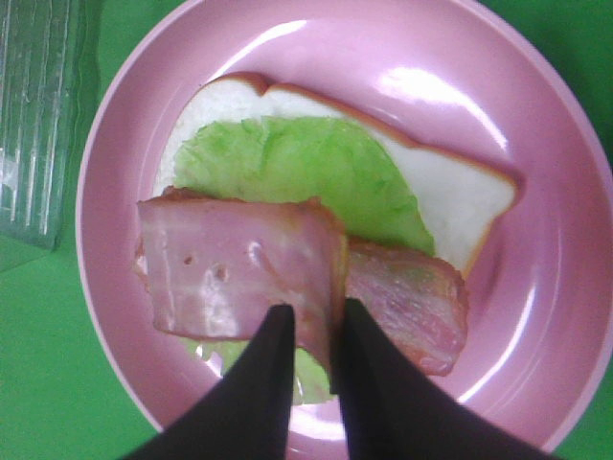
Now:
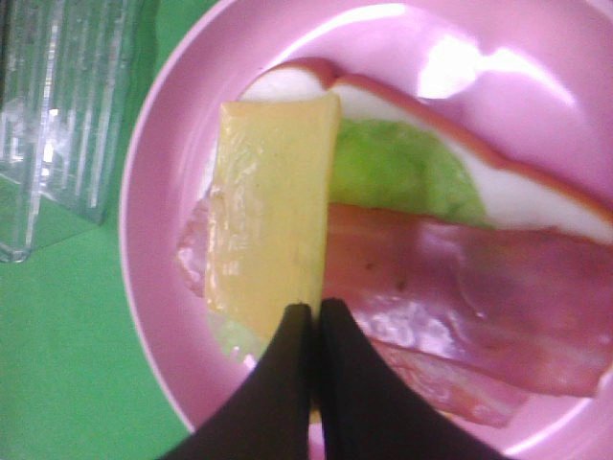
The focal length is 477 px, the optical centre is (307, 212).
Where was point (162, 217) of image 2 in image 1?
[117, 231]
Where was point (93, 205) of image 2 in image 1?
[45, 232]
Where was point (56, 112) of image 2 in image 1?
[4, 147]
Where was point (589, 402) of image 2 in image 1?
[513, 343]
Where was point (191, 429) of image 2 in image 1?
[162, 430]
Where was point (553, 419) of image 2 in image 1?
[487, 365]
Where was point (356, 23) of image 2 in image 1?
[282, 39]
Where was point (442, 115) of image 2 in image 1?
[363, 111]
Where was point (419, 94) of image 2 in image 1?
[342, 95]
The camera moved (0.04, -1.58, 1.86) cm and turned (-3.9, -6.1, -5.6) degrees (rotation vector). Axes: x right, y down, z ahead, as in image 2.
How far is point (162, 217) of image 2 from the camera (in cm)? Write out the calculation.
Match in image 1: (117, 231)
Lens distortion: small
Without the rotation = (117, 231) rotated by (3.9, 6.1, 5.6) degrees = (174, 183)
Disparity in y = 183 - 217 = -34 px
Pixels from centre = 183 - 212 = -29 px
Depth = (focal length · move down - pixels from centre · move ahead) / disparity = (477 · (-1.58) - (-29) · 1.86) / (-34) = (-753.66 - (-53.94)) / (-34) = -699.72 / (-34) = 20.6 cm
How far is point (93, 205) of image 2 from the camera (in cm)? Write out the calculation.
Match in image 1: (45, 232)
Lens distortion: small
Without the rotation = (45, 232) rotated by (3.9, 6.1, 5.6) degrees = (108, 177)
Disparity in y = 177 - 205 = -28 px
Pixels from centre = 177 - 212 = -35 px
Depth = (focal length · move down - pixels from centre · move ahead) / disparity = (477 · (-1.58) - (-35) · 1.86) / (-28) = (-753.66 - (-65.1)) / (-28) = -688.56 / (-28) = 24.6 cm
